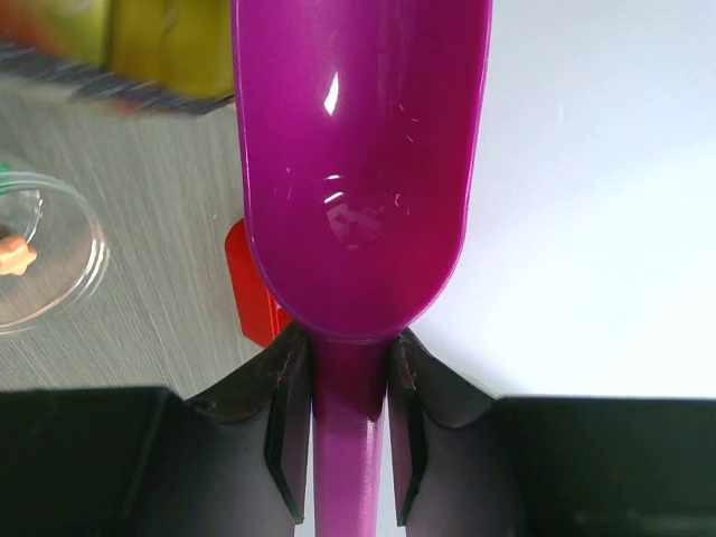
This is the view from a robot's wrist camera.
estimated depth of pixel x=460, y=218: 11.7 centimeters
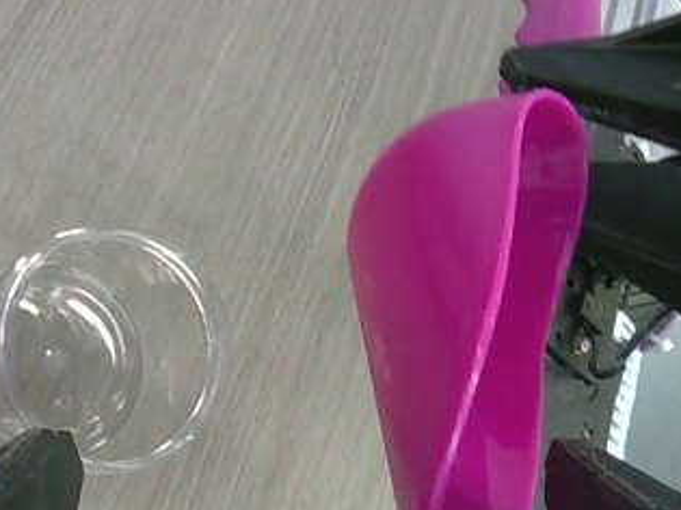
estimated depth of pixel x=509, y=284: 19.7 centimeters
